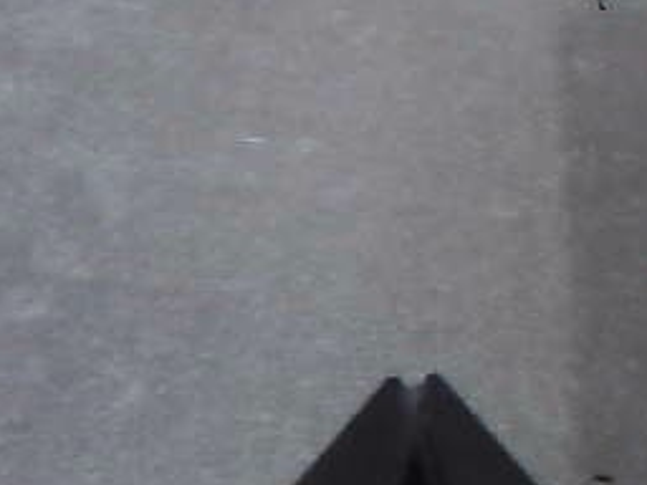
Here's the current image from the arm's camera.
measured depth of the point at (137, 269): 330 mm
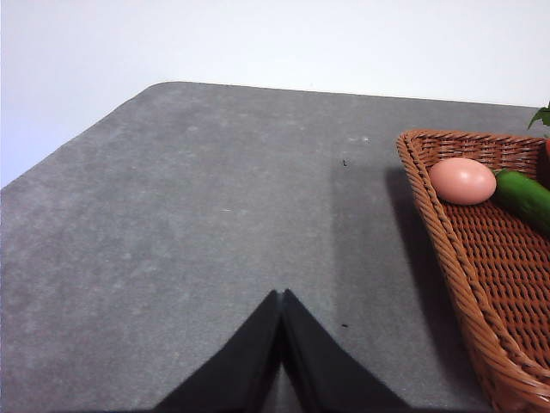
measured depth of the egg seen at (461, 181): 357 mm
